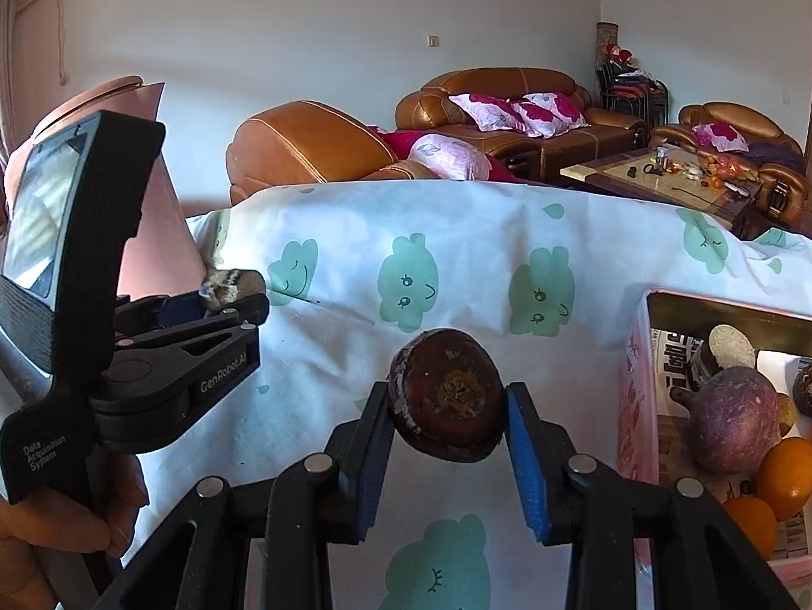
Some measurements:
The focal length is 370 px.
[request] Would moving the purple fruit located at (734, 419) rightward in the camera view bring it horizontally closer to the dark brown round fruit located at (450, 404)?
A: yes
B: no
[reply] B: no
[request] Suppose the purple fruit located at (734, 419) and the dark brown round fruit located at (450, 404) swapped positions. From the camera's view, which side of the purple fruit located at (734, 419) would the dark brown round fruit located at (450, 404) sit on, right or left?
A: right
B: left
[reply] A: right
